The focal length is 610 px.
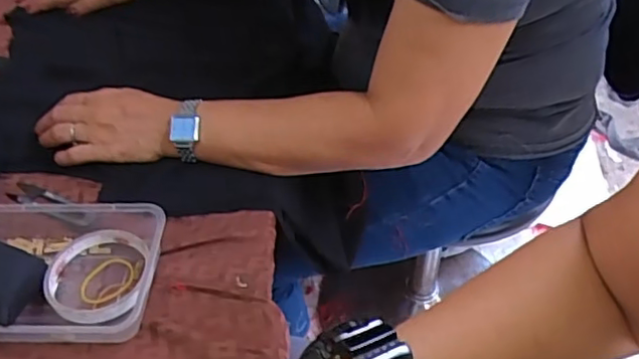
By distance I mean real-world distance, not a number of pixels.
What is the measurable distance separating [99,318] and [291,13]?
50.9 cm

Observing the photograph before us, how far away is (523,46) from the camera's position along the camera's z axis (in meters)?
0.61

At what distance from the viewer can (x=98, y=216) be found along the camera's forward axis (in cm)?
52.8

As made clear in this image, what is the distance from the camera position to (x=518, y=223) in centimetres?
77.4

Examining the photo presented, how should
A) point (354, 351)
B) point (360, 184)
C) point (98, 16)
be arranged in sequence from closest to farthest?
point (354, 351), point (360, 184), point (98, 16)

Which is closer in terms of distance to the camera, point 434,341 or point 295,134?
point 434,341

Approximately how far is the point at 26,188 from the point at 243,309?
0.840 feet

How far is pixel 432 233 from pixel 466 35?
28.6cm

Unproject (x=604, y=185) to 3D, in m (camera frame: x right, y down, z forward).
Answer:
(0.675, 0.014, 1.443)

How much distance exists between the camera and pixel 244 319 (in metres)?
0.48

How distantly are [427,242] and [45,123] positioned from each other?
441 mm

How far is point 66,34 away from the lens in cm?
74.9

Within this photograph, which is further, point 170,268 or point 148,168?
point 148,168

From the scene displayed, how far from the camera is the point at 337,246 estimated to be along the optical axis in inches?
27.13

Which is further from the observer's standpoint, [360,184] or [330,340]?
[360,184]

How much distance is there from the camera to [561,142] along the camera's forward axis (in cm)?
69.5

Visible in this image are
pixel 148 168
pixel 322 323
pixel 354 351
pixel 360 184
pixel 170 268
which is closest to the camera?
pixel 354 351

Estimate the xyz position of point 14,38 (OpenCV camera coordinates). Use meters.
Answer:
(-0.379, -0.175, 0.750)

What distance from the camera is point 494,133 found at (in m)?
0.68

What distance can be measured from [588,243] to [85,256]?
39.2 centimetres

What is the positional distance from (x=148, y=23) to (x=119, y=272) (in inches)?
14.25

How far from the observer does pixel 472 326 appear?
0.31 meters

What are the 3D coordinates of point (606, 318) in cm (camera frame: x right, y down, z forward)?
(15.7, 7.6, 33.4)
